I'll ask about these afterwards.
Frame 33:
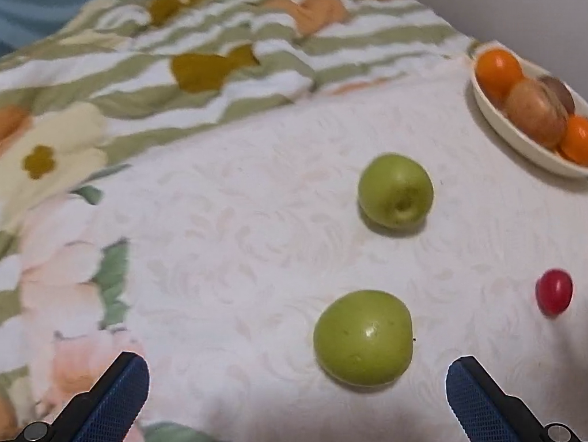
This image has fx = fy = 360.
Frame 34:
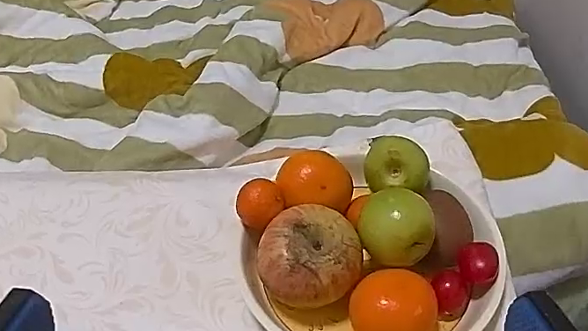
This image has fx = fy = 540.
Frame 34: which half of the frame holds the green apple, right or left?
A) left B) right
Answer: B
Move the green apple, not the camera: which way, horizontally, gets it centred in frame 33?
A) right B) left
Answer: B
